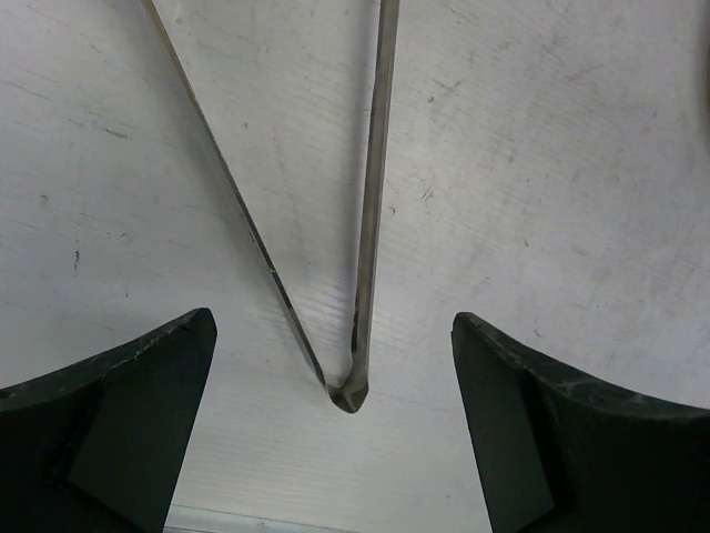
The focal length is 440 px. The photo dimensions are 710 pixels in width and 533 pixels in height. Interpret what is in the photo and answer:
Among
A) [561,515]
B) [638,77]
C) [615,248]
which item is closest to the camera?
[561,515]

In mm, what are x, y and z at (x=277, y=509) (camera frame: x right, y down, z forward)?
(-40, 138, 251)

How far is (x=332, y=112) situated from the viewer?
0.654ft

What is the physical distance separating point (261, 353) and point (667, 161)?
253 millimetres

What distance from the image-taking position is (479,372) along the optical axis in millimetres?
118

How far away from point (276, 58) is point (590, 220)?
0.625ft

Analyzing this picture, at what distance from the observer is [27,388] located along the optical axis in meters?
0.081

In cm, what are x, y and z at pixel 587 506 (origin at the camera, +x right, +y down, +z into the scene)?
(3.8, 3.7, 6.8)

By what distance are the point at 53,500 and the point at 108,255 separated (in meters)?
0.142

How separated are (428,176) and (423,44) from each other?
0.060m

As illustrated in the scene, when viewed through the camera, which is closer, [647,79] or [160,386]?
[160,386]

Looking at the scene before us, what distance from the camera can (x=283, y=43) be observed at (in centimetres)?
18.7

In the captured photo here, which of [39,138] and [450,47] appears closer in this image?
[39,138]

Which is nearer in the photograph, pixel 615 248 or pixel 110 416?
pixel 110 416

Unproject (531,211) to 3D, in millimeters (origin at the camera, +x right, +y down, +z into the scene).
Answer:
(101, -32, 237)

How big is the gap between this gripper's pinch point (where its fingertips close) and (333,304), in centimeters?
7.5

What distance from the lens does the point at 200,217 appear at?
19.9cm

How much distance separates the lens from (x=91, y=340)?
0.202 meters

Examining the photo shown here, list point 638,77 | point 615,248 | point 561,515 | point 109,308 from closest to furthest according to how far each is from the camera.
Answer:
1. point 561,515
2. point 109,308
3. point 638,77
4. point 615,248

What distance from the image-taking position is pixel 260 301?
215 millimetres

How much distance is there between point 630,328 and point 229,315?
0.247m

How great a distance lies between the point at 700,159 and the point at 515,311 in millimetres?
142

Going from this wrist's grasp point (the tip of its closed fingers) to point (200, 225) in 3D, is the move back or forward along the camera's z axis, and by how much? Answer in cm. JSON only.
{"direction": "forward", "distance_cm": 5.0}

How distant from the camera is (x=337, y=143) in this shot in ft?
0.669

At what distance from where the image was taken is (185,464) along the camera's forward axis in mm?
230

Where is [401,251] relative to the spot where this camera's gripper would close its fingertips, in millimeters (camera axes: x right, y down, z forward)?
(33, -27, 76)

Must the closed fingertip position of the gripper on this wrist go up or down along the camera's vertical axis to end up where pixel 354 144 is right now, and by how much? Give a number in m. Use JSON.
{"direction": "up", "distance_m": 0.076}
